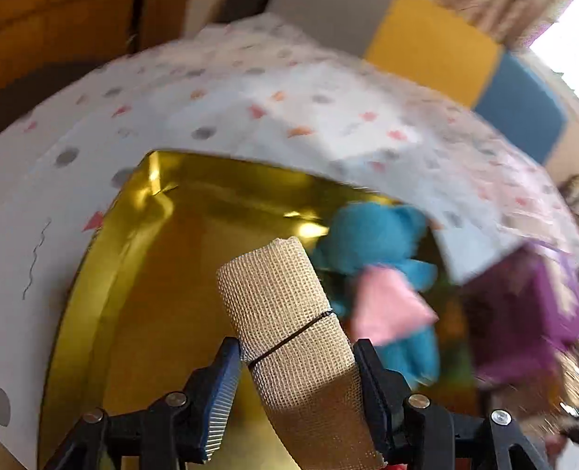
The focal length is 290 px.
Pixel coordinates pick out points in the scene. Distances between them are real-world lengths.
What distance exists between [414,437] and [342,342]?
0.159 feet

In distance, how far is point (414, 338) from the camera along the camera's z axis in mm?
193

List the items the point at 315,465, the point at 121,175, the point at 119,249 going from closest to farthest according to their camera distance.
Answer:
the point at 315,465 < the point at 119,249 < the point at 121,175

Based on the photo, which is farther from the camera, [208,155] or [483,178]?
[483,178]

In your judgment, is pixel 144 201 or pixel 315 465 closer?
pixel 315 465

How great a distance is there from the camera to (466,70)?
68.8cm

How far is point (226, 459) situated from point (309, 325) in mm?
123

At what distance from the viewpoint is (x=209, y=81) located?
0.407 m

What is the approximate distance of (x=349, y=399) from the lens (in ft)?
0.290

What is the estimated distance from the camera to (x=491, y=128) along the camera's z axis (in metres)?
0.685

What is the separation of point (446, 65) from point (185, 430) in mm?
1028

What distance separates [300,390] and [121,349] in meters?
0.144

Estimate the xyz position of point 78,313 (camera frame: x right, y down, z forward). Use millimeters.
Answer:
(-133, 45, 140)

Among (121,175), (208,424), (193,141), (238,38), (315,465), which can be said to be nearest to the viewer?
(208,424)

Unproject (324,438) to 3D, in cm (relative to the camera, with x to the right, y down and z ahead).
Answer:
(1.2, 7.3, 8.5)

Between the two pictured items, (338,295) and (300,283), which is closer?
(300,283)

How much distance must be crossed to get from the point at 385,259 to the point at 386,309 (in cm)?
4.0

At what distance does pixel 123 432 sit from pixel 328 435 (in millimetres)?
70

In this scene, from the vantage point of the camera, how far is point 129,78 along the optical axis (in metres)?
0.413

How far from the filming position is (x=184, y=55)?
0.533 metres

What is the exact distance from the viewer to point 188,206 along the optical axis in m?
0.259

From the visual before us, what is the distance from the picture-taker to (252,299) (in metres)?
0.112

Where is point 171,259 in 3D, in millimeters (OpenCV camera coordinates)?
(-97, 18, 221)
